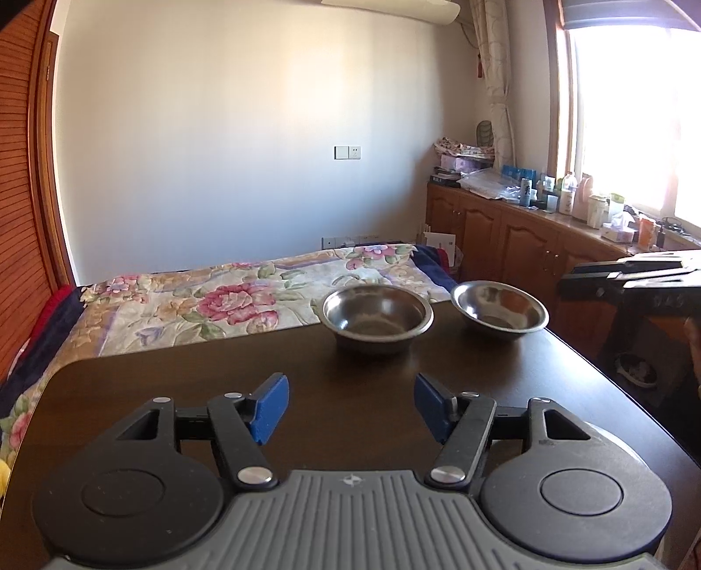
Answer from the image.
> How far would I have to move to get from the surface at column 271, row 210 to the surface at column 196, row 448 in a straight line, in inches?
It comes to 73.2 inches.
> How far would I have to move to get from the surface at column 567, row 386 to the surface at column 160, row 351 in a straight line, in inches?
It comes to 18.9 inches.
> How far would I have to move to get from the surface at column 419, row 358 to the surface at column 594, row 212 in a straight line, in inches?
It comes to 53.9 inches.
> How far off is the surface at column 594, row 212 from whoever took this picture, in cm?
The surface at column 594, row 212 sits about 113.8 centimetres away.
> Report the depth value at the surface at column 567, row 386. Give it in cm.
Depth: 30.1 centimetres.
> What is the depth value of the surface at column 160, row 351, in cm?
Approximately 34.7 centimetres.
